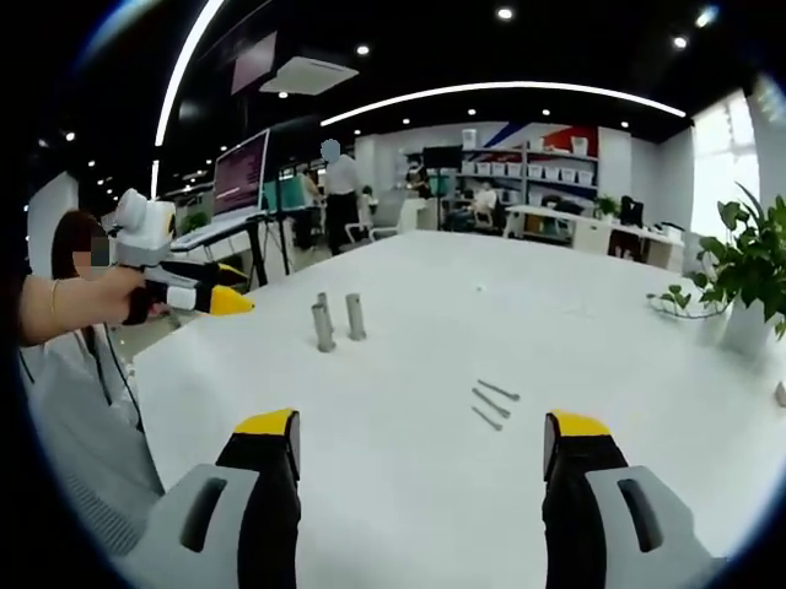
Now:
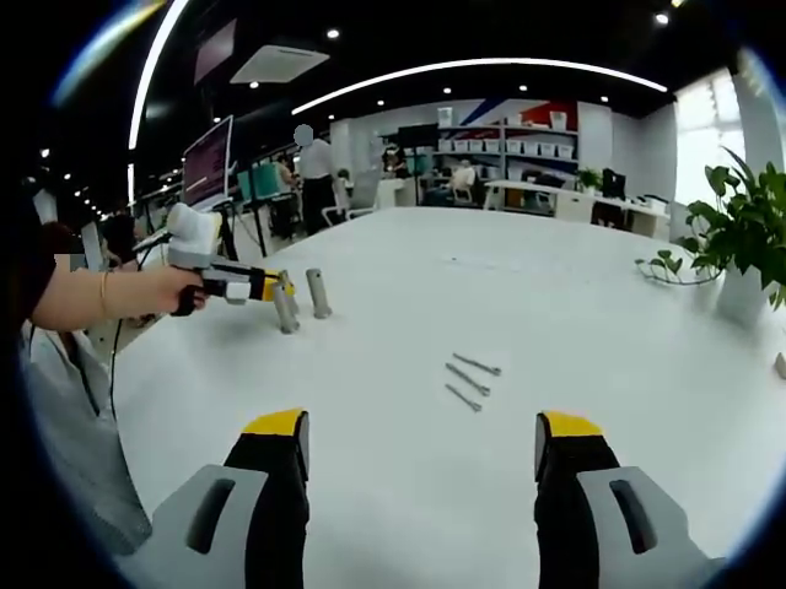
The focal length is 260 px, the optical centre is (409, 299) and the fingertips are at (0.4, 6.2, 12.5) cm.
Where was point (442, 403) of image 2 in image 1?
[465, 424]
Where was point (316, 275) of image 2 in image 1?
[355, 300]
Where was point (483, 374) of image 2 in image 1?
[504, 399]
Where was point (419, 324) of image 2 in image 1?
[447, 351]
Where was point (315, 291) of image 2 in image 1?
[352, 314]
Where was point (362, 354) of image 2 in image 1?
[396, 375]
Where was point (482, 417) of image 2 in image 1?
[501, 438]
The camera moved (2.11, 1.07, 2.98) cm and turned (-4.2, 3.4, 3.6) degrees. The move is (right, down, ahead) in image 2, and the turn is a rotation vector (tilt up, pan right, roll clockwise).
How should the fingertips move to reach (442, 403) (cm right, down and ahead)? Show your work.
Match in image 1: (465, 424)
Lens distortion: too large to triangulate
Depth: about 20.2 cm
Right of the camera: about 2.7 cm
Down from the camera: about 8.6 cm
From the fingertips = (right, down, depth) - fingertips = (2.7, 8.6, 20.2) - (0.4, 6.2, 12.5) = (2.3, 2.4, 7.7) cm
Is that point where the fingertips would close? no
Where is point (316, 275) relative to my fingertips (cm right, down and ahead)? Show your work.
Match in image 1: (355, 300)
Lens distortion: too large to triangulate
Depth: about 30.7 cm
Right of the camera: about -11.6 cm
Down from the camera: about -3.0 cm
From the fingertips = (right, down, depth) - fingertips = (-11.6, -3.0, 30.7) - (0.4, 6.2, 12.5) = (-12.0, -9.2, 18.2) cm
Is that point where the fingertips would close? no
